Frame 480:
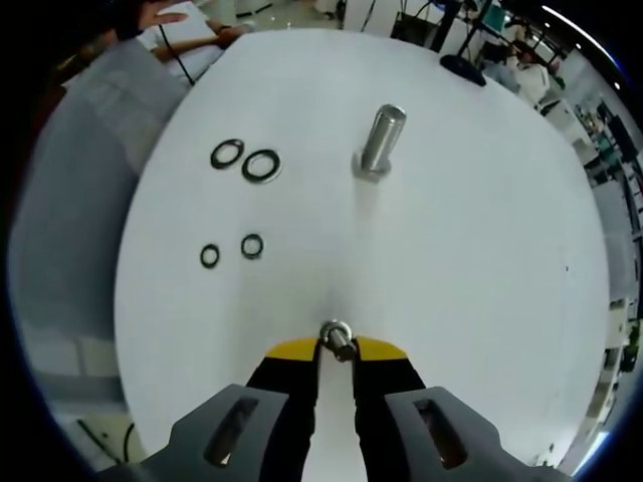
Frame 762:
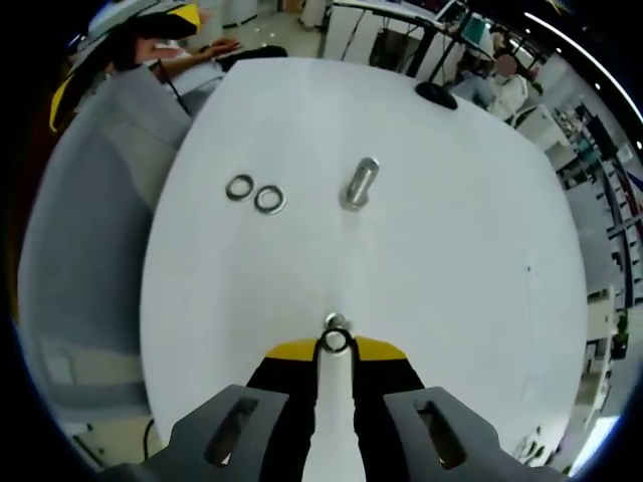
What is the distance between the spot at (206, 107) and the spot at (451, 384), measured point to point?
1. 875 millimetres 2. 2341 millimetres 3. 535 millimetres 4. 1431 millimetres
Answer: 3. 535 millimetres
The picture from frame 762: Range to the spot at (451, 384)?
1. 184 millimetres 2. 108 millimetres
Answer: 1. 184 millimetres
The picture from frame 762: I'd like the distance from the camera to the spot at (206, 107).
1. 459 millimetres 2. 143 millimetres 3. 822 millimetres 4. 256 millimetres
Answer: 4. 256 millimetres
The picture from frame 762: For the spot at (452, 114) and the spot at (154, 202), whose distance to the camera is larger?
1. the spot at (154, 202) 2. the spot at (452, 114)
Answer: 2. the spot at (452, 114)
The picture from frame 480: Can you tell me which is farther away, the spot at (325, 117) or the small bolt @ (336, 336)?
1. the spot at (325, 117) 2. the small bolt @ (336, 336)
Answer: 1. the spot at (325, 117)
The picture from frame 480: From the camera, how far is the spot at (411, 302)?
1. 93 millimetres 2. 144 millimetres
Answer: 2. 144 millimetres
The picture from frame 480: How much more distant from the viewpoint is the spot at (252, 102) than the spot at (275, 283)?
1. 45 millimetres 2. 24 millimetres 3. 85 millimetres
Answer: 1. 45 millimetres
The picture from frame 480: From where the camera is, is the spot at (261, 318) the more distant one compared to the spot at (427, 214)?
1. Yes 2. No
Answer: 2. No
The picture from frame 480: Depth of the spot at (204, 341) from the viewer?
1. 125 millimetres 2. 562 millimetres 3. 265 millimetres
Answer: 1. 125 millimetres
